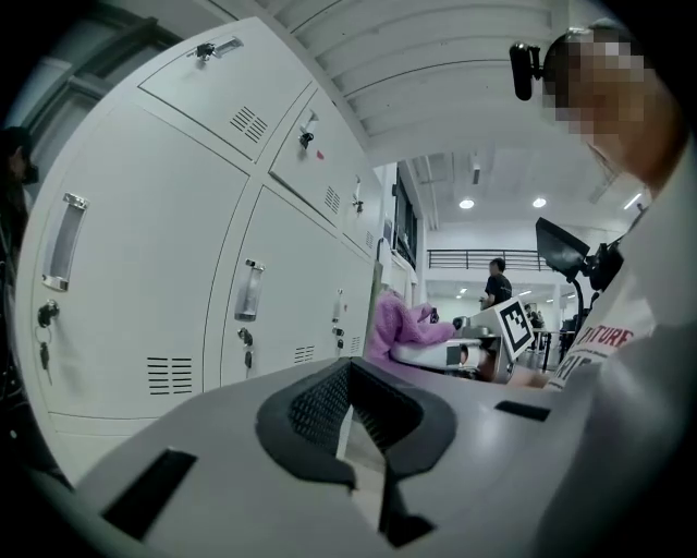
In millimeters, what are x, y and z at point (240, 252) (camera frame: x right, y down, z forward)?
(-189, -44, 254)

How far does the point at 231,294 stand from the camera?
243mm

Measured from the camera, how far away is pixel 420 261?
17.457ft

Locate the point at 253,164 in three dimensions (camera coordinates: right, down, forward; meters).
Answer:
(-0.183, -0.217, 0.252)

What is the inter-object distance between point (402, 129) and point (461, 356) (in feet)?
6.408

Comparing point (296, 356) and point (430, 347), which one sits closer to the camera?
point (430, 347)

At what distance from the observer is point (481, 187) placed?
3.773 m

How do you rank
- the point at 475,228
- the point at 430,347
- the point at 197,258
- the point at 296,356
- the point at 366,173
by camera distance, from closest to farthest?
the point at 430,347 → the point at 197,258 → the point at 296,356 → the point at 366,173 → the point at 475,228

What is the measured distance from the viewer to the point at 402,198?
13.618ft

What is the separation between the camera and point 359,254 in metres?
0.650

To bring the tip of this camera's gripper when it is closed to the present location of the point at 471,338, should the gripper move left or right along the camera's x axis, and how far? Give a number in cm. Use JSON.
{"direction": "right", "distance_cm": 13.0}

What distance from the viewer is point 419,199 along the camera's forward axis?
461.5 cm

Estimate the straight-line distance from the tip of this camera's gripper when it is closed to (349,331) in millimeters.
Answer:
508

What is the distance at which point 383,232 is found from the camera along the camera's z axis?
209.2 centimetres

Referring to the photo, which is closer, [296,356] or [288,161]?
[288,161]

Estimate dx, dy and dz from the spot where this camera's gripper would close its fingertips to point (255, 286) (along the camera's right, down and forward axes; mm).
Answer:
(-182, -37, 172)

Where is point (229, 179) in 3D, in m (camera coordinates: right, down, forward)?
(-0.204, -0.167, 0.219)

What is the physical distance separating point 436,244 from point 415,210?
165.2 cm

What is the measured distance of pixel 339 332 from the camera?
0.499 metres

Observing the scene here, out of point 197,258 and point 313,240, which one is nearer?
point 197,258

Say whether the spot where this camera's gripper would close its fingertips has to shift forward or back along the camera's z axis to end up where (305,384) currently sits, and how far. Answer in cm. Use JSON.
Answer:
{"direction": "back", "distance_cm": 3.9}

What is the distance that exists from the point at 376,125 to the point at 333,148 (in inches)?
57.27

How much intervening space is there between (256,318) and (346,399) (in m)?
0.257

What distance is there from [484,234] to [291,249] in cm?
705.1

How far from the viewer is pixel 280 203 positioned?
319mm

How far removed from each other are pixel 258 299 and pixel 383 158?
70.88 inches

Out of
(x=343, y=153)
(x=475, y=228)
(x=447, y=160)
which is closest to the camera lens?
(x=343, y=153)
